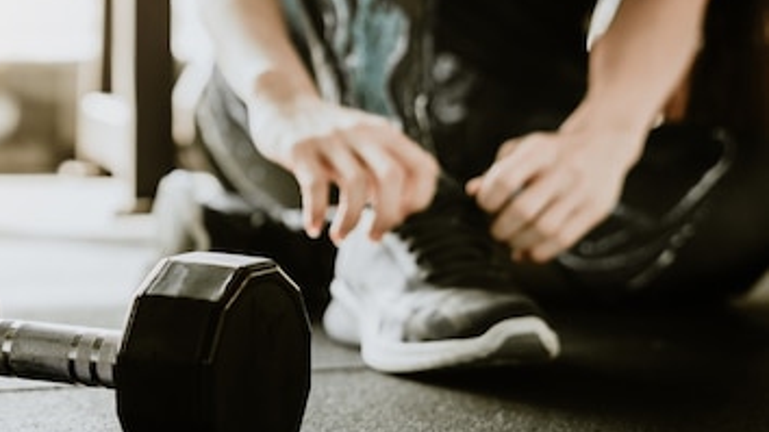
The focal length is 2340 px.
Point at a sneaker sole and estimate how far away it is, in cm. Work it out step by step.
Location: (448, 350)
Endpoints: (326, 333), (559, 348)
Size in pixels = sqrt((559 - 326)^2 + (348 - 333)^2) = 233 px
Real size: about 16.4 cm
Distance from the camera = focal length * real size / size in pixels = 2340 * 16.4 / 233 = 164.7 cm
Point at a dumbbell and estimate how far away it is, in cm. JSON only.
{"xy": [157, 365], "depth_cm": 125.2}
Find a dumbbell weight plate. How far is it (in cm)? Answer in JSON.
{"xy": [213, 370], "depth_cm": 124.1}
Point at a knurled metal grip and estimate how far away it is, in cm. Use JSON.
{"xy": [16, 348], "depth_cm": 134.4}
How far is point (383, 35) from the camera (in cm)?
190.2
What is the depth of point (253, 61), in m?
1.863
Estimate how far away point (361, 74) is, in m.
1.900
